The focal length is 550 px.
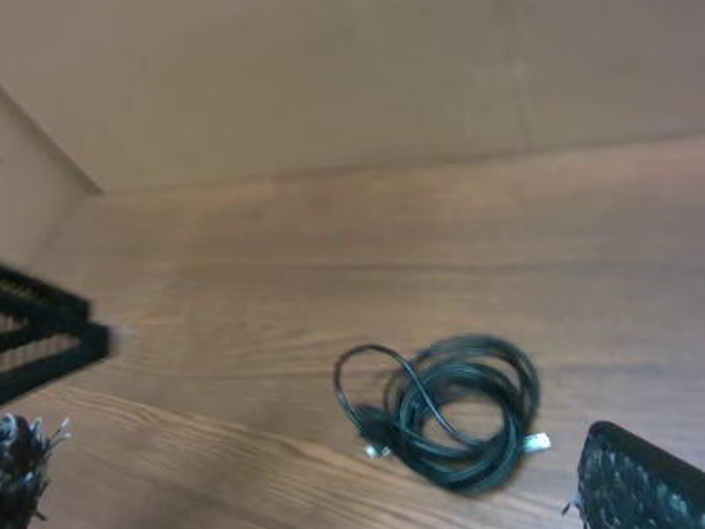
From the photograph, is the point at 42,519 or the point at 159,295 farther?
the point at 159,295

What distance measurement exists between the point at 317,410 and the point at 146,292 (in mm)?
373

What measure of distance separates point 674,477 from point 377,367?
474 millimetres

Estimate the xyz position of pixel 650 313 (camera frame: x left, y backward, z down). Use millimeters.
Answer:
(-248, -469, 41)

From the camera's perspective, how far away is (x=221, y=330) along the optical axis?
665 millimetres

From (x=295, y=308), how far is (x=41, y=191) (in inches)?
26.75

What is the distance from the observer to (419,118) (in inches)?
25.54

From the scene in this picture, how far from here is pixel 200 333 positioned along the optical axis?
67.8 cm

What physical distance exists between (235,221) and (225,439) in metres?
0.340

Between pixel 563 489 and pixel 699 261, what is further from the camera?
pixel 699 261

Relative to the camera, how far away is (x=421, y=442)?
0.461 metres

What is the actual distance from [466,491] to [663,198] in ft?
1.088

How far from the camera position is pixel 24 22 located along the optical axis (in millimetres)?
725

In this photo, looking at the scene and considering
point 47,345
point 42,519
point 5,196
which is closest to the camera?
point 47,345

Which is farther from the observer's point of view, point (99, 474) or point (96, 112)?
point (96, 112)

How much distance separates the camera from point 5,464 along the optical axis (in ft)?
0.254

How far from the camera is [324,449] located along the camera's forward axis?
20.15 inches

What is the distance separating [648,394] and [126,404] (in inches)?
21.91

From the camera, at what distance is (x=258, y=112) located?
2.386 ft

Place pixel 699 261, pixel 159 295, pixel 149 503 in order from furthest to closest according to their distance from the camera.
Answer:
pixel 159 295 → pixel 149 503 → pixel 699 261

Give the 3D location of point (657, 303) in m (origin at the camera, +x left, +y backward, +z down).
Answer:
(-0.256, -0.472, 0.033)

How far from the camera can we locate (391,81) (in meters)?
0.618

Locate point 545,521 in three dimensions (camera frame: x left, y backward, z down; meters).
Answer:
(-0.139, -0.407, 0.187)
